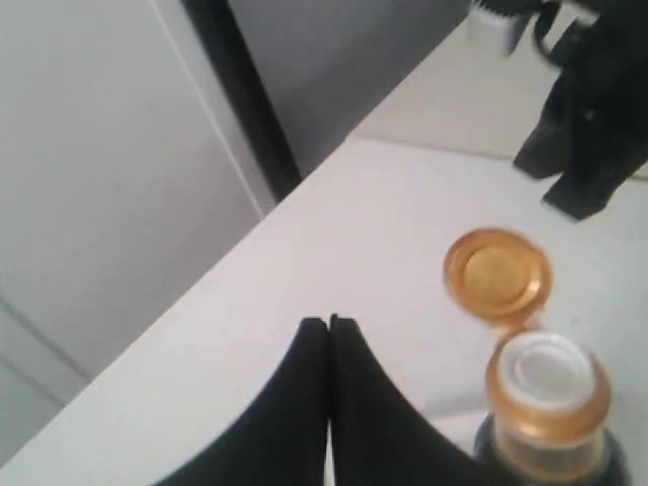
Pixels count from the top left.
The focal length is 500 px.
Prompt: Between the spot at (x=222, y=344) and the lid @ (x=498, y=273), what's closest to the camera? Use a full sentence.
Response: Of the spot at (x=222, y=344) and the lid @ (x=498, y=273), the one in front from the camera's view is the lid @ (x=498, y=273).

Prompt: Work out how far the white spout @ (x=547, y=366) is from the lid @ (x=498, y=273). (in inches) Use a full sentence.
Response: The distance of the white spout @ (x=547, y=366) from the lid @ (x=498, y=273) is about 1.5 inches.

Prompt: checking depth order, the white spout @ (x=547, y=366) or the spot at (x=390, y=29) nearer the camera? Use a full sentence.
Response: Between the white spout @ (x=547, y=366) and the spot at (x=390, y=29), the one closer to the camera is the white spout @ (x=547, y=366).

Prompt: If I'm looking through this camera, how far away is the spot at (x=85, y=293) in inches? Use a full sentence.
Response: From the viewpoint of this photo, the spot at (x=85, y=293) is 38.8 inches away.

Prompt: What's the range from the camera to the spot at (x=457, y=361) in inches? Use a full sentence.
Response: The picture puts the spot at (x=457, y=361) at a depth of 17.6 inches.

